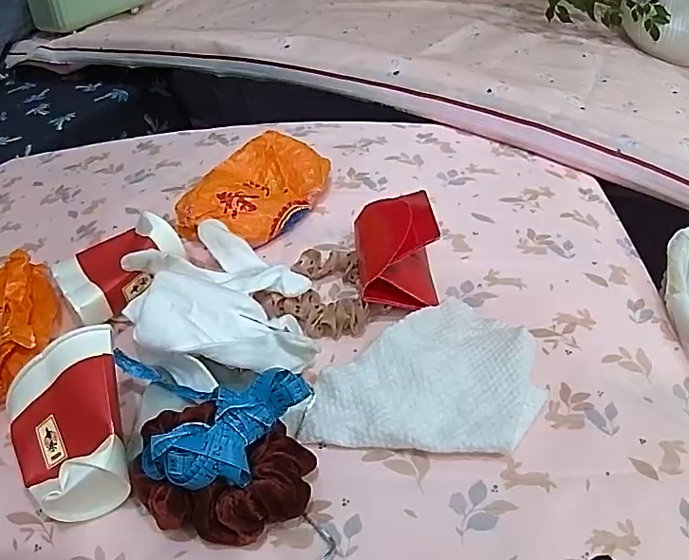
Subtracting the depth of the spot at (300, 478) from that of the spot at (417, 161) gives two hundred sixty millimetres.
The camera's distance to the spot at (439, 93) comes out to five hundred seventy-eight millimetres.
From the camera's viewpoint, the closer of the spot at (351, 242) and the spot at (636, 11) is the spot at (351, 242).
